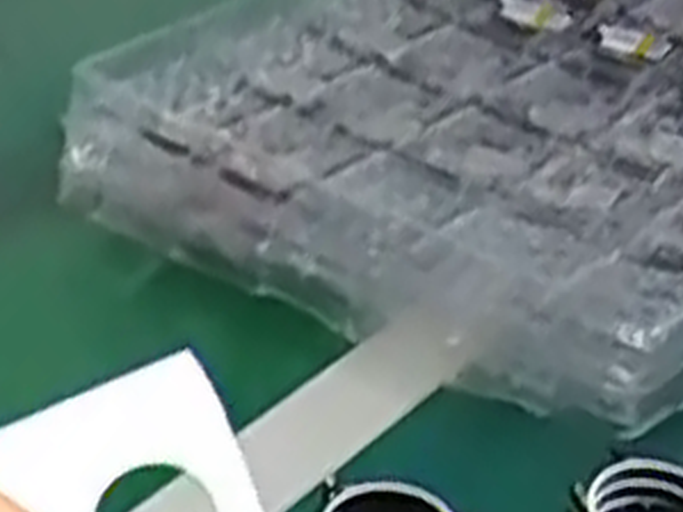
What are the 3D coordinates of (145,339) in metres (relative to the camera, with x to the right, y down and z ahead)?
(-0.095, 0.040, 0.751)

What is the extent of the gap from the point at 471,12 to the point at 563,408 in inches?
13.32

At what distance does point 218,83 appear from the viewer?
0.75 metres

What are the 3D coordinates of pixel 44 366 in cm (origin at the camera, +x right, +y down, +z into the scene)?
(-14.3, 5.3, 75.0)

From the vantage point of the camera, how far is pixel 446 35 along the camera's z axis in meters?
0.83

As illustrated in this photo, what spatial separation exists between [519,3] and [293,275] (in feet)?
0.93

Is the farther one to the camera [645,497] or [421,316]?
[421,316]

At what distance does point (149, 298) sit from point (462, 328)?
202 millimetres

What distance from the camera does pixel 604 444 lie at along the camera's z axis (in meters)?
0.56

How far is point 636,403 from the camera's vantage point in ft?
1.84

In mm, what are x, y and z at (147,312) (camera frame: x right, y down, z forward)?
(-94, 27, 753)

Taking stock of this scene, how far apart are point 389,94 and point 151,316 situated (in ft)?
0.52

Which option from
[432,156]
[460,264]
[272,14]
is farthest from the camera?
[272,14]

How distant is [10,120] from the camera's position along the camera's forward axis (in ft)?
3.78

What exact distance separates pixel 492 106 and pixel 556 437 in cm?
23.2

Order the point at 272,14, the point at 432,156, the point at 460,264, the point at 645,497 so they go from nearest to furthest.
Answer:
the point at 645,497 → the point at 460,264 → the point at 432,156 → the point at 272,14

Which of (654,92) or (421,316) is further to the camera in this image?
(654,92)

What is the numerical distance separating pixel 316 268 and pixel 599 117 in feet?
0.62

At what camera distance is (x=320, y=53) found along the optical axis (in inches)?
31.49

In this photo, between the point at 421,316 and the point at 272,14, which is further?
the point at 272,14

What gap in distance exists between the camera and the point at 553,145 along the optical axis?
71.5cm

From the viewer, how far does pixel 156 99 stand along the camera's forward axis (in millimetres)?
723

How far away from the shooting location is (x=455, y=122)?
2.443 ft
